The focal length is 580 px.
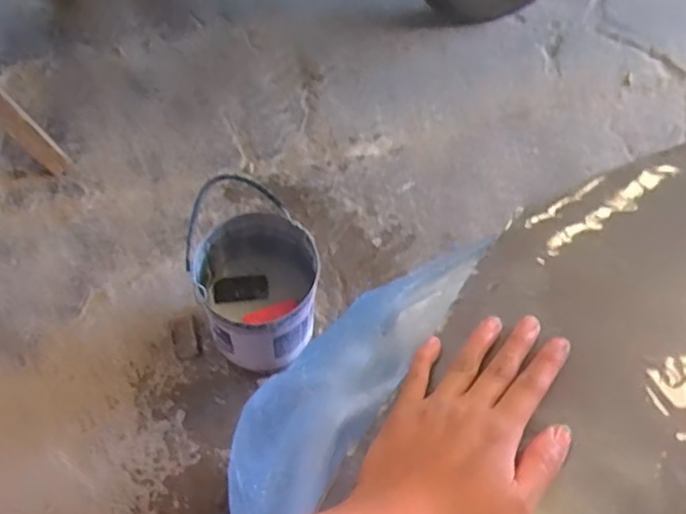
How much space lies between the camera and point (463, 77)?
2077 mm

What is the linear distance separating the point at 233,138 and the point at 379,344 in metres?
1.444

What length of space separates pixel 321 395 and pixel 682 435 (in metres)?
0.387

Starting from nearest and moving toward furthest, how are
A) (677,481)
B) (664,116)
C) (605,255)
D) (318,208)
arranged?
(677,481)
(605,255)
(318,208)
(664,116)

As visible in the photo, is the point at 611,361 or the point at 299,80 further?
the point at 299,80

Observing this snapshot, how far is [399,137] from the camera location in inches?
77.29

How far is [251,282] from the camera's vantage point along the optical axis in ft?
4.770

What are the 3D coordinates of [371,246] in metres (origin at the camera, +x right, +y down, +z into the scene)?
(0.079, -0.026, 1.750)

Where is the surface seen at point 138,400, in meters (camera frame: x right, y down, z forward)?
(-0.542, 0.379, 1.457)

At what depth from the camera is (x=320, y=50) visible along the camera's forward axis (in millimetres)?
2152

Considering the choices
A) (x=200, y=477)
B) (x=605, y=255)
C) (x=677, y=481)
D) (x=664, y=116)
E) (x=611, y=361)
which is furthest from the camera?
(x=664, y=116)

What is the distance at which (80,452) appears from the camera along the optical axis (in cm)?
143.9

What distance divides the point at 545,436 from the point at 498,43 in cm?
201.0

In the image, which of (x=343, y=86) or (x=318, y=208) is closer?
(x=318, y=208)

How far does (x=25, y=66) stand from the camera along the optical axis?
2.209 metres

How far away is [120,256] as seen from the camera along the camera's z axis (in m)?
1.699

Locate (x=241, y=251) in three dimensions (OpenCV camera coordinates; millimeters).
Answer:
(-250, -10, 1402)

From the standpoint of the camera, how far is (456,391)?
40.3 cm

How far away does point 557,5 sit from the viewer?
2276 mm

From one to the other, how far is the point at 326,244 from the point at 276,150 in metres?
0.419

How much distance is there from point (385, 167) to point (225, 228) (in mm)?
710

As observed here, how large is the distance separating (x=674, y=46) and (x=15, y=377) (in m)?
2.416

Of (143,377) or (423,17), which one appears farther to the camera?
(423,17)
